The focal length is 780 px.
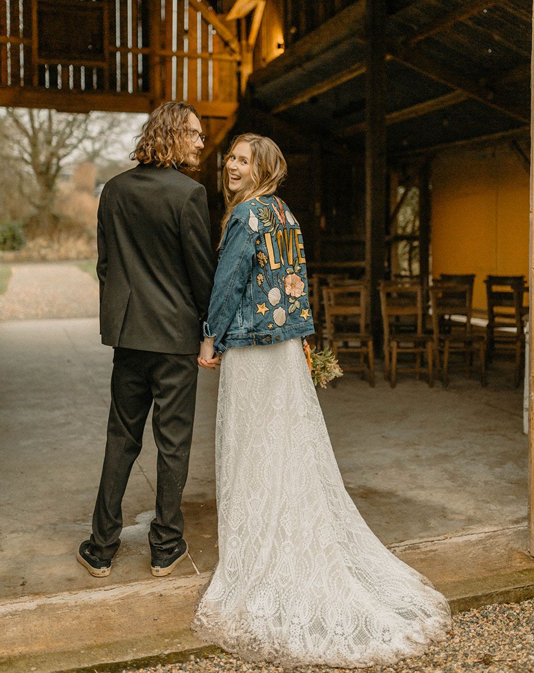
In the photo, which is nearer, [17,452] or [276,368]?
[276,368]

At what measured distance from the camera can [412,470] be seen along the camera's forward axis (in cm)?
462

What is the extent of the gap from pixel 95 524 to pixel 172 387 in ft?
2.21

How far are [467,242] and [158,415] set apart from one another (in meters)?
11.1

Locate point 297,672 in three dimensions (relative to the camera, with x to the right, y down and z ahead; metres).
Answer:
(0.10, 1.10, 2.55)

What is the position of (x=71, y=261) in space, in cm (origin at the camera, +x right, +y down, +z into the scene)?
(-477, -183, 1911)

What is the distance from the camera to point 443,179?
45.5 feet

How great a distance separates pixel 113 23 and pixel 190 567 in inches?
417

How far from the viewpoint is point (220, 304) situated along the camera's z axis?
2.81 m

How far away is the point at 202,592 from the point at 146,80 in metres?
10.6

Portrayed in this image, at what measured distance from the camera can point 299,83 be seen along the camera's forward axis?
36.6 ft

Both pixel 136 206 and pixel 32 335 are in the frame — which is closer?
pixel 136 206

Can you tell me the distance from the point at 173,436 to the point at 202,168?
1048 centimetres

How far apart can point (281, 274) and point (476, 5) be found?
5694 millimetres

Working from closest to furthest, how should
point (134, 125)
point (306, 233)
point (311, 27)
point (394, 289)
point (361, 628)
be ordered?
point (361, 628), point (394, 289), point (311, 27), point (306, 233), point (134, 125)

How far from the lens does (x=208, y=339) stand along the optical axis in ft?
9.57

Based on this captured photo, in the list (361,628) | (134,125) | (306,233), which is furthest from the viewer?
(134,125)

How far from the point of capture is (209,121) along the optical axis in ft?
41.4

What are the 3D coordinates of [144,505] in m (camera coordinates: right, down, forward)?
(-0.63, 0.87, 4.04)

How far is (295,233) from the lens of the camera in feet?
9.59

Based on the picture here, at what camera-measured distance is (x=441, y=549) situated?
341 centimetres

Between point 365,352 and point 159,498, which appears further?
point 365,352

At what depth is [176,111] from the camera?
2.86m
